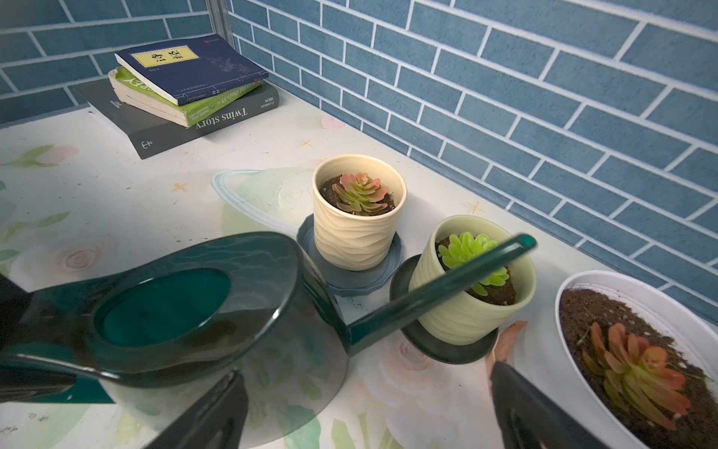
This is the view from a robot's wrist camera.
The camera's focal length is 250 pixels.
Is the orange-red rosette @ (637, 373) left or right of the gripper, and by how much? (in centimetres) No need to be exact.
20 centimeters to the right

How much left-right adjustment before the fingers are lined up with the pale green ribbed pot @ (463, 315)? (in centimetres) No need to be exact.
9 centimeters to the right

Tell me whether the pinkish rosette @ (359, 192) or the cream ribbed pot @ (353, 237) is closer to the end effector's fingertips.
the cream ribbed pot

Is the shallow white bowl @ (578, 282) less than 50 centimeters from the gripper's fingertips?
yes

